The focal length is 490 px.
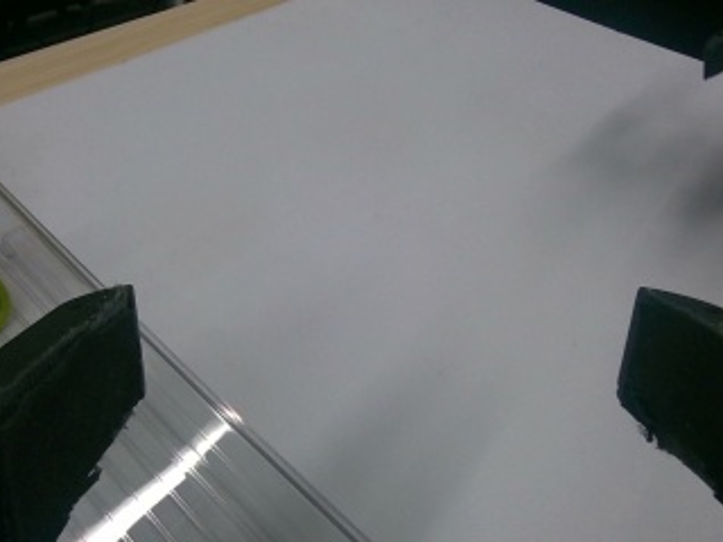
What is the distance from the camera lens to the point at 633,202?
329 mm

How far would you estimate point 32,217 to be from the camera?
0.814 feet

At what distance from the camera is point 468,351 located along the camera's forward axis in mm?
234

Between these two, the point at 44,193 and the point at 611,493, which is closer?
the point at 611,493

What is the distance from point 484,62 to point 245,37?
20.8 cm

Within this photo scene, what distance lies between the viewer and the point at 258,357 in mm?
216

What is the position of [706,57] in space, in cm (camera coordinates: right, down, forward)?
(20.4, -12.7, 30.0)

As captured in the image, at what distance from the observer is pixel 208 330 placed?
0.221 metres

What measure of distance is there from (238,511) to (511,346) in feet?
0.470

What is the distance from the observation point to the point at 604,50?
480mm

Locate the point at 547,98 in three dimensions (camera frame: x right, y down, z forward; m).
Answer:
(0.151, -0.141, 0.406)

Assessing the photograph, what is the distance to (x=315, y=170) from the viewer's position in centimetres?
30.5

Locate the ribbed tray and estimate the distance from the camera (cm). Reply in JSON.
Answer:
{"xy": [175, 475], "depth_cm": 17.8}

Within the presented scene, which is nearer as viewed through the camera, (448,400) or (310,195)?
(448,400)

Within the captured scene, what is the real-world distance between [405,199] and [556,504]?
177 mm

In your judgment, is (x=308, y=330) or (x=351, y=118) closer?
(x=308, y=330)

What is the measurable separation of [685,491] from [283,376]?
17.2cm

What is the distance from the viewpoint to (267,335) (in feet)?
0.735
